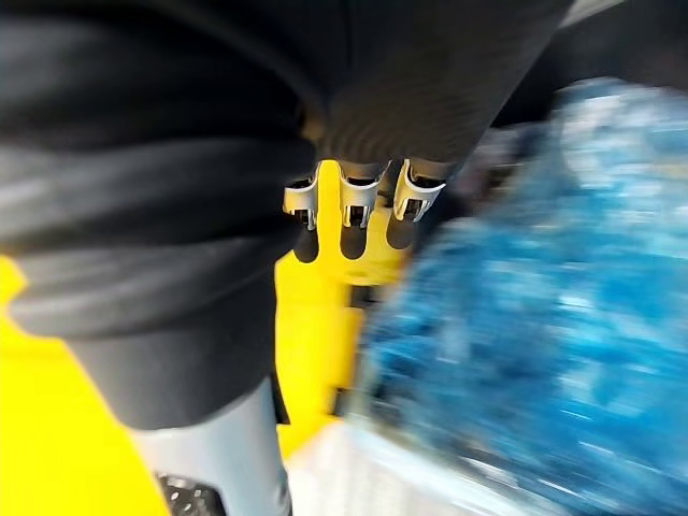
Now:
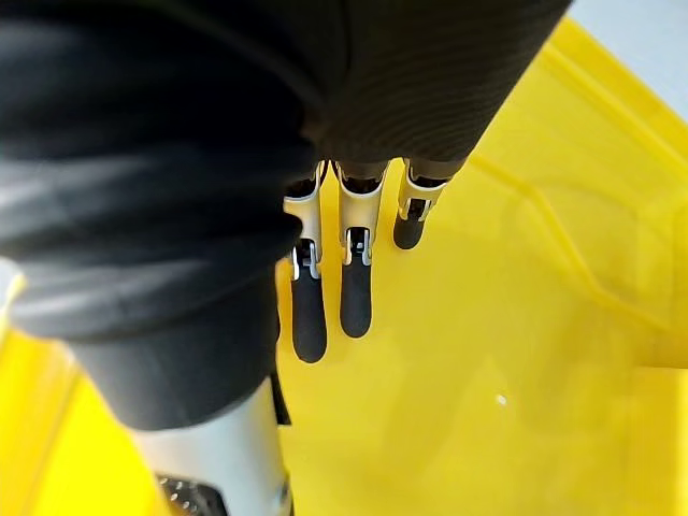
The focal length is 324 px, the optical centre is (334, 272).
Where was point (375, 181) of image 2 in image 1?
on the gripper
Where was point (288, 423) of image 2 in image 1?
on the gripper
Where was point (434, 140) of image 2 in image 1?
on the gripper
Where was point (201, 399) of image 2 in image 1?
on the gripper
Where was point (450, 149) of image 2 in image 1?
on the gripper
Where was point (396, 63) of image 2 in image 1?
on the gripper
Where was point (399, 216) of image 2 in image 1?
on the gripper
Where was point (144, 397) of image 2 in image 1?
on the gripper
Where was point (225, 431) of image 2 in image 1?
on the gripper
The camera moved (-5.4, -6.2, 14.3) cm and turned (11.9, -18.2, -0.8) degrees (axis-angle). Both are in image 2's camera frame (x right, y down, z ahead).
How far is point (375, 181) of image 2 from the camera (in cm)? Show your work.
Same point in image 1: it moves with the camera, so can't triangulate
Estimated depth ≈ 11.7 cm
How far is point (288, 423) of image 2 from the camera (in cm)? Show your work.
Same point in image 1: it moves with the camera, so can't triangulate
Estimated depth ≈ 8.7 cm
